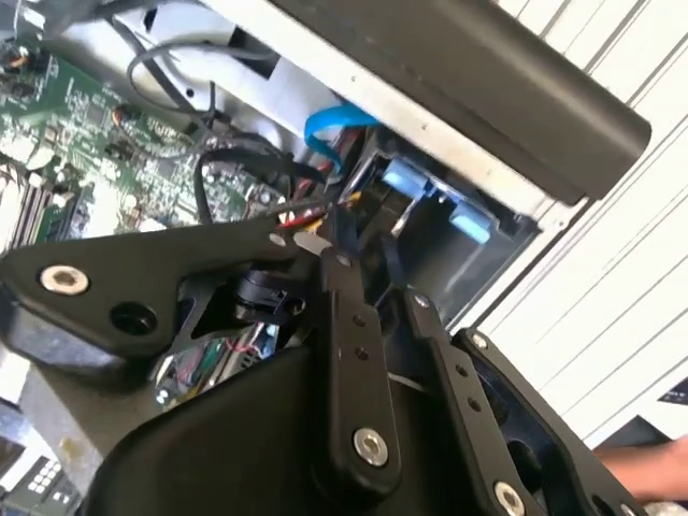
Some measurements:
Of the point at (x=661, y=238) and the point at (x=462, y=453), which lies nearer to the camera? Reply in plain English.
Looks like the point at (x=462, y=453).
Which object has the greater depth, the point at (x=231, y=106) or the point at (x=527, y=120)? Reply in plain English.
The point at (x=231, y=106) is deeper.
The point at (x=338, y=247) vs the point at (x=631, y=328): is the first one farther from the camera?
no
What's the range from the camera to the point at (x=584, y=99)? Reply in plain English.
It's about 138 mm away.
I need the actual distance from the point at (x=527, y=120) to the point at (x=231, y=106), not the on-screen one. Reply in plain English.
Estimated: 219 mm.
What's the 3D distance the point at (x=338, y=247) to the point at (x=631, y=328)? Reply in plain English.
About 341 mm, straight-line.
